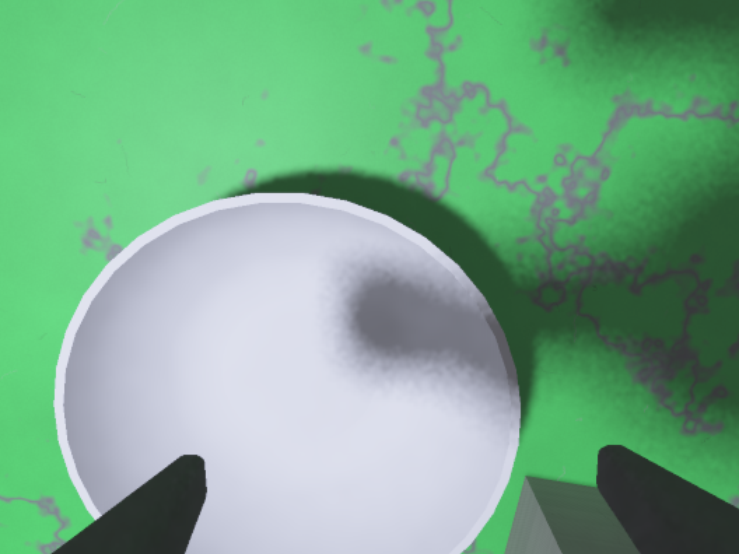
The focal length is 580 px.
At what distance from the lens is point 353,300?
0.712ft

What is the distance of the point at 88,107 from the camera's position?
20.2 centimetres

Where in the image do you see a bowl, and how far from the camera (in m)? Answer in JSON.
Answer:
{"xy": [294, 395], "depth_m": 0.227}

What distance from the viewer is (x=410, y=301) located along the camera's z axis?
0.208 metres

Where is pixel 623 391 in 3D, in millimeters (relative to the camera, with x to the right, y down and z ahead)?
(100, 45, 233)

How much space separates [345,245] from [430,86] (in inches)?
2.53

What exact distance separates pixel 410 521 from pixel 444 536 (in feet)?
0.052

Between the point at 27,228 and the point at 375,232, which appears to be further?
the point at 27,228

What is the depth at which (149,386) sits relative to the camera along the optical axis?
8.39 inches

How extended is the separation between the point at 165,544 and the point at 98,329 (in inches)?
4.42

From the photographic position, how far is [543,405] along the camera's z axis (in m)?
0.234

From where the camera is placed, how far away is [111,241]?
0.215 m

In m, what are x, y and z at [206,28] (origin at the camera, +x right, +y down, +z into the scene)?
(-0.057, -0.087, 0.196)

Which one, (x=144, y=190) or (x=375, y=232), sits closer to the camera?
(x=375, y=232)

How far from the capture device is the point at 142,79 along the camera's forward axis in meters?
0.200

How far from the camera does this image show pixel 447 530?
0.205m

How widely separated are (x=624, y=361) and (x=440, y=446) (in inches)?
3.17
